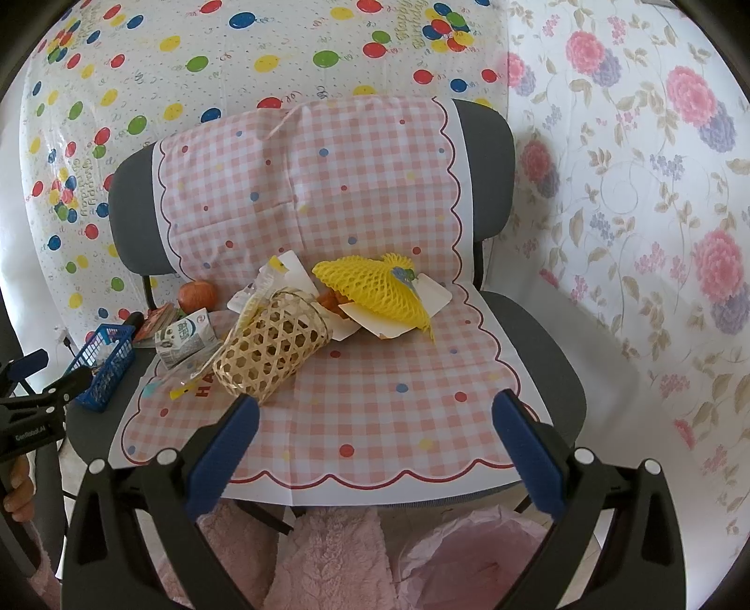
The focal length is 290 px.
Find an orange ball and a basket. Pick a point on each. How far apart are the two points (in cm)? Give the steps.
Orange ball: pixel (196, 295), depth: about 47.1 cm
Basket: pixel (287, 331), depth: about 30.6 cm
Difference in the image plane: about 24.7 cm
Depth difference = 47.1 - 30.6 = 16.5 cm
Total distance = sqrt(difference in the image plane^2 + depth difference^2) = sqrt(24.7^2 + 16.5^2) = 29.7 cm
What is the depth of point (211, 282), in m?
0.514
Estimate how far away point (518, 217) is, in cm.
67.9
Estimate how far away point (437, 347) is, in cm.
40.0
